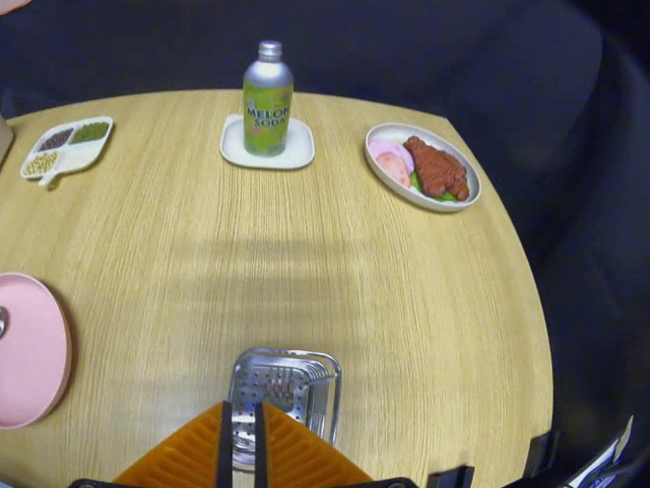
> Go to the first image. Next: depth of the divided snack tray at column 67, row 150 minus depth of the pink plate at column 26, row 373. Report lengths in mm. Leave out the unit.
183
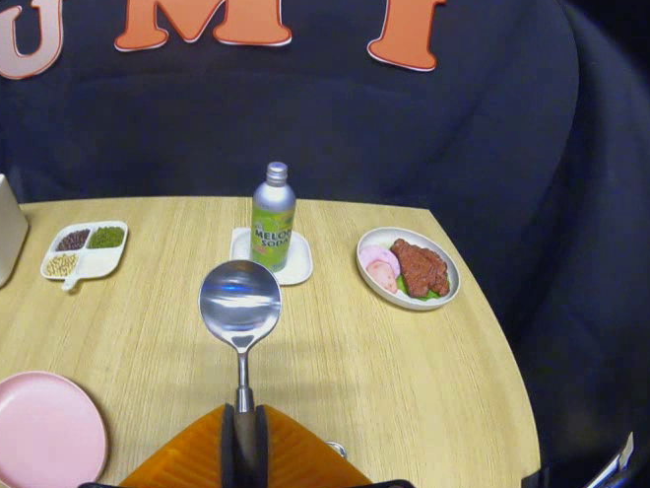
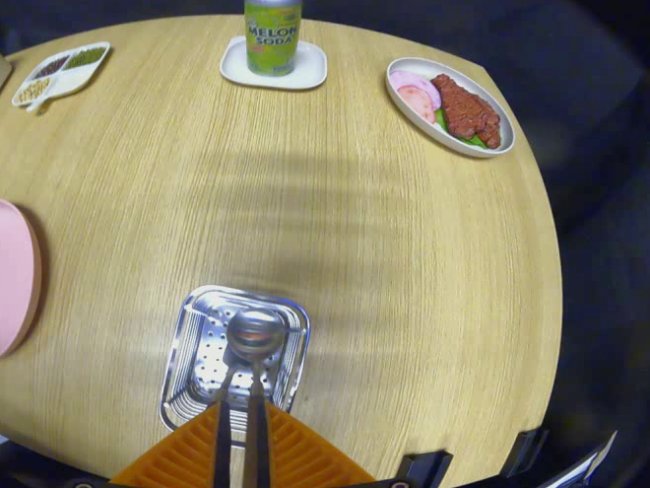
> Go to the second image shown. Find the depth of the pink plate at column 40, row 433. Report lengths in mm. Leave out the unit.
199
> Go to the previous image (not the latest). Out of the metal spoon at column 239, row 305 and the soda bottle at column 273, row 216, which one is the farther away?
soda bottle
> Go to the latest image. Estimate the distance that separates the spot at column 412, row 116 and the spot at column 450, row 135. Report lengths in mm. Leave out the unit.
58
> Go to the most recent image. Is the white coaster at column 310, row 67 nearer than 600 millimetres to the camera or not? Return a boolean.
true
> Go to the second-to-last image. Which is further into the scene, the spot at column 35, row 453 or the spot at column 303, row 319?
spot at column 303, row 319
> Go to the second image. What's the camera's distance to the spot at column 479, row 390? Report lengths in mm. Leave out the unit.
387
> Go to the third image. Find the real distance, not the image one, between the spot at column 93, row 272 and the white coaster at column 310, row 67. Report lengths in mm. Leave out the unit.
394
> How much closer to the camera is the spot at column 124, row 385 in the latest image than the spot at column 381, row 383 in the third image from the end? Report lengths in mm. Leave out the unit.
76
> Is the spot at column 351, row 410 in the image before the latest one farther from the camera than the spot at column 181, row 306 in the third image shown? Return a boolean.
true
